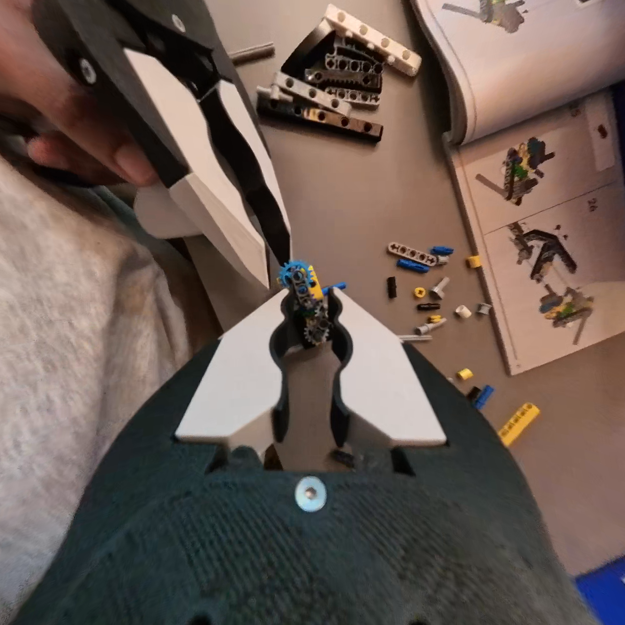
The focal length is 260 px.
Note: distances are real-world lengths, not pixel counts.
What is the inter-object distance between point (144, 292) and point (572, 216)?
1.037 feet

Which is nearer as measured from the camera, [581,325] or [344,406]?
[344,406]

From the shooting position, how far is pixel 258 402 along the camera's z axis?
0.235ft

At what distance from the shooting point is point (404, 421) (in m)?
0.067

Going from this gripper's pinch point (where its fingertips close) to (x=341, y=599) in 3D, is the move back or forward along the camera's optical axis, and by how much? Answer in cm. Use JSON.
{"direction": "back", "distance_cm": 11.4}

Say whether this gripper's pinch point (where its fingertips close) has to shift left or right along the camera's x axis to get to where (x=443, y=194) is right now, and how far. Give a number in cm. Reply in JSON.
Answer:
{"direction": "right", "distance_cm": 9.8}

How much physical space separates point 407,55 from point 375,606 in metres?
0.262

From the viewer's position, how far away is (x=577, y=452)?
9.26 inches

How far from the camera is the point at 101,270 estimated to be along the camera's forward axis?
0.449 feet

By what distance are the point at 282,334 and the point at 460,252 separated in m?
0.171

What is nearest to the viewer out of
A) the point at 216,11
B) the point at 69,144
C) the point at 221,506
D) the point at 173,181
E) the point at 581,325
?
the point at 221,506

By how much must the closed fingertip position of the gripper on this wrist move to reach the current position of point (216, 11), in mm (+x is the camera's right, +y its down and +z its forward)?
(-62, -180, 17)

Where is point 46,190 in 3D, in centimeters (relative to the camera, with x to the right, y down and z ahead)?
(-14.9, -6.8, 14.7)

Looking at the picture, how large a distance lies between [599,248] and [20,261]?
363 millimetres

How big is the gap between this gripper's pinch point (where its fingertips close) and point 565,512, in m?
0.321

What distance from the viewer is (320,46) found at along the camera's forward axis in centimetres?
16.8

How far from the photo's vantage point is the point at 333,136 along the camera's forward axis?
7.30 inches

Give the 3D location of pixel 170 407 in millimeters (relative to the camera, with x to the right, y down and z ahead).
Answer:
(-38, 25, 70)

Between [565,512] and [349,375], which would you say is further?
[565,512]

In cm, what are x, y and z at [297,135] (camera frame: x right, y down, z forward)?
(-1.1, -12.4, 18.3)

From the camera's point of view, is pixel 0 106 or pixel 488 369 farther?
pixel 488 369

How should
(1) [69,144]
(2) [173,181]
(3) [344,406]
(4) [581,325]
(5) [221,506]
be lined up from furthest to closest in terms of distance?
(4) [581,325], (1) [69,144], (2) [173,181], (3) [344,406], (5) [221,506]

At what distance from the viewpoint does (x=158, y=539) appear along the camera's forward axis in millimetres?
44

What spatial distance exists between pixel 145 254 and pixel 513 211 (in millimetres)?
266

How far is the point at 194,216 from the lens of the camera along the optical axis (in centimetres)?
11.4

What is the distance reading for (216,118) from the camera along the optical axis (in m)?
0.130

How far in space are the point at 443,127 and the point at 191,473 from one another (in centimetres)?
24.6
